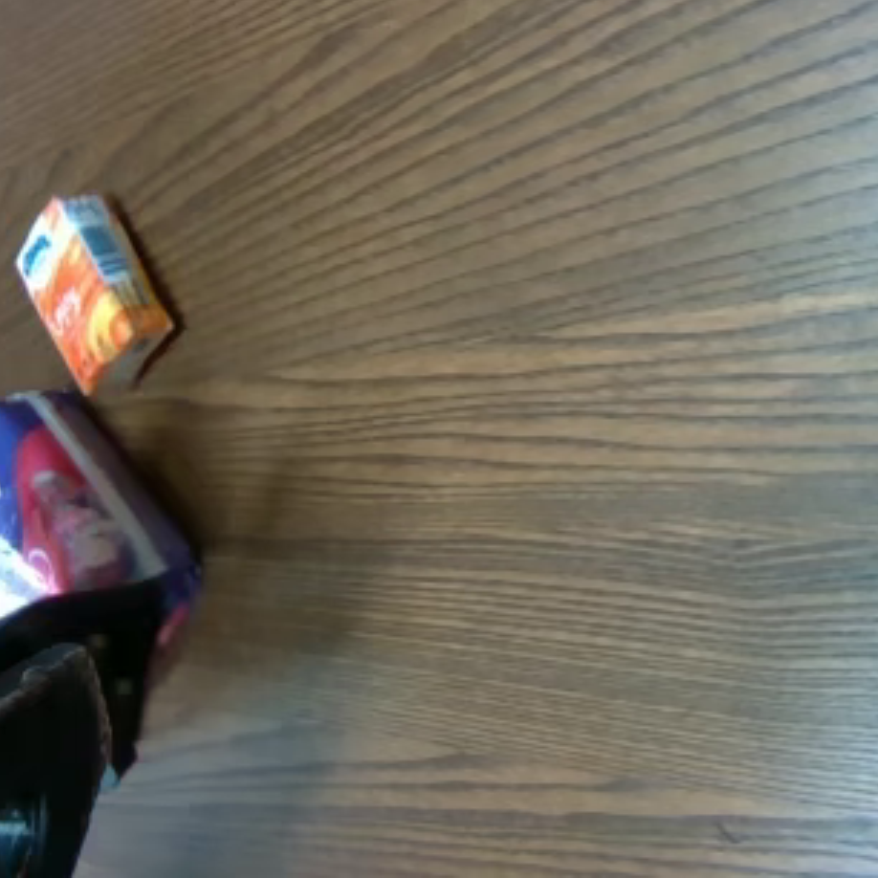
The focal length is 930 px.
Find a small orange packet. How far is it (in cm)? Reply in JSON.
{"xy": [107, 319], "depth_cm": 39.4}
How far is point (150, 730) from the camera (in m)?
0.500
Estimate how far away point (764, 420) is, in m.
0.277
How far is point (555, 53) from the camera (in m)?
0.290
